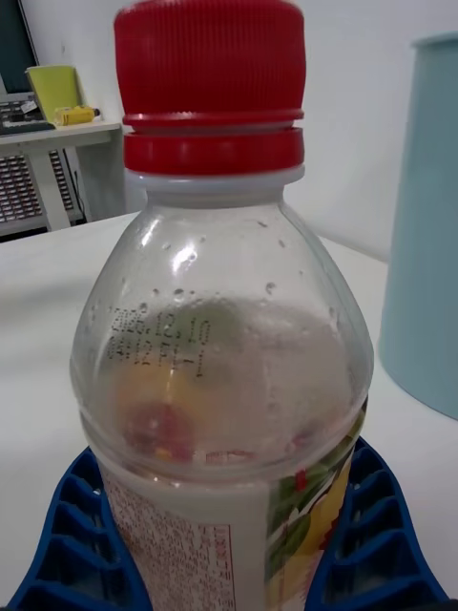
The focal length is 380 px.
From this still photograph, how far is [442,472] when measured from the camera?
0.223 metres

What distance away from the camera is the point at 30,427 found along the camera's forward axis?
28.0cm

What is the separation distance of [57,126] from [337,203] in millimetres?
1342

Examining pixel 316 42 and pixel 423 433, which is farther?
pixel 316 42

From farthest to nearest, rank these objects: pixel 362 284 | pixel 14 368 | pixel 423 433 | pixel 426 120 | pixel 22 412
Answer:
pixel 362 284
pixel 14 368
pixel 22 412
pixel 423 433
pixel 426 120

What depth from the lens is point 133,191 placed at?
1.458m

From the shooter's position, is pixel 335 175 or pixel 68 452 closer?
pixel 68 452

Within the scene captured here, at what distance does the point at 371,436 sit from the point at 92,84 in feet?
5.703

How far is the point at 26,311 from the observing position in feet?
1.426

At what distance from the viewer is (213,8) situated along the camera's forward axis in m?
0.062

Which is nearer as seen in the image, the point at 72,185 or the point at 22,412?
the point at 22,412

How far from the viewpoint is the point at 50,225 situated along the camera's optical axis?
1464mm

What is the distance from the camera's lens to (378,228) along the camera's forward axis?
48.2 centimetres

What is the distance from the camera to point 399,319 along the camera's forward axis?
10.61 inches

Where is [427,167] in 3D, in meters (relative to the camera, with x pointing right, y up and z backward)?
(0.115, 0.080, -0.211)

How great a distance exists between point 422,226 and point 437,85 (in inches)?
2.93

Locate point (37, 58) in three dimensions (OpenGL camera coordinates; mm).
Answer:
(-1303, 1737, -2575)

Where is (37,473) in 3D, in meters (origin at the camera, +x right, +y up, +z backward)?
(-0.123, -0.108, -0.244)

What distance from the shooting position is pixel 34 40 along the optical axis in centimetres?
242.5

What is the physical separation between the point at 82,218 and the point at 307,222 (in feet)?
9.419

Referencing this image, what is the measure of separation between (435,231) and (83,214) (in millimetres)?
3169

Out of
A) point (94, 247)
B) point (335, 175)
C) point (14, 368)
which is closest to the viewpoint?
point (14, 368)

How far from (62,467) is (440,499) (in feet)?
0.763
